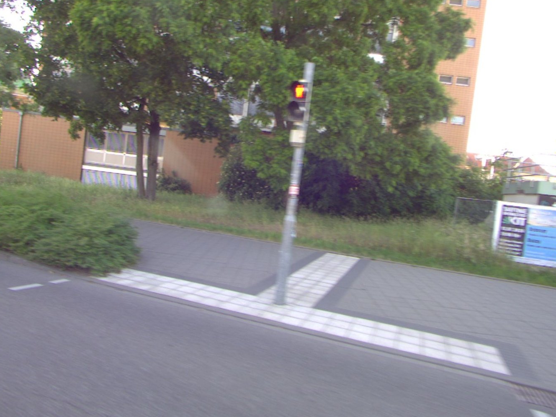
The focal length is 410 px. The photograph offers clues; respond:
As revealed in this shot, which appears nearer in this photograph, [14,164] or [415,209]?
[415,209]

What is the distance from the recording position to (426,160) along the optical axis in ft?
49.4

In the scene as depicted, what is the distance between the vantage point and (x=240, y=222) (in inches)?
551

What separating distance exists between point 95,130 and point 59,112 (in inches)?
190

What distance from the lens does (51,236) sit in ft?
22.6

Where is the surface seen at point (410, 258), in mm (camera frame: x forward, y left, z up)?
(11669, -3686, -1346)

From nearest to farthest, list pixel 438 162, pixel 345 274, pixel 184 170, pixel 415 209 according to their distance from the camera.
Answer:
1. pixel 345 274
2. pixel 438 162
3. pixel 415 209
4. pixel 184 170

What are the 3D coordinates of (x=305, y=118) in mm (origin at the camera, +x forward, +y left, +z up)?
(5794, -384, 1209)

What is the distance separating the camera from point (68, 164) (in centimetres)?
2876

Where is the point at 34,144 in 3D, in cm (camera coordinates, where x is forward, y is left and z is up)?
(2891, 1733, 440)

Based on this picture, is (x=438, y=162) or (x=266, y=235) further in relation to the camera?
(x=438, y=162)

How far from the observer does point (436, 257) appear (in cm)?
1190

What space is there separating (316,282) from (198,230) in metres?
6.08

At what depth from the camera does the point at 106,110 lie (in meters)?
15.7

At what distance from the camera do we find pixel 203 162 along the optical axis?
2807 cm

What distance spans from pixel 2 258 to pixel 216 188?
21.2m

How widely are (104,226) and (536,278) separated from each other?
10.2m

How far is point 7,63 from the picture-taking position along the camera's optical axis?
353 inches

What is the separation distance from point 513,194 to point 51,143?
28.4m

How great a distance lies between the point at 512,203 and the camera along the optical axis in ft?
49.7

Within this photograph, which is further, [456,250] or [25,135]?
[25,135]

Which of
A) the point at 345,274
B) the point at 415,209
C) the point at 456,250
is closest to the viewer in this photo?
the point at 345,274

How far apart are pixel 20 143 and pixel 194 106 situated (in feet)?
76.0
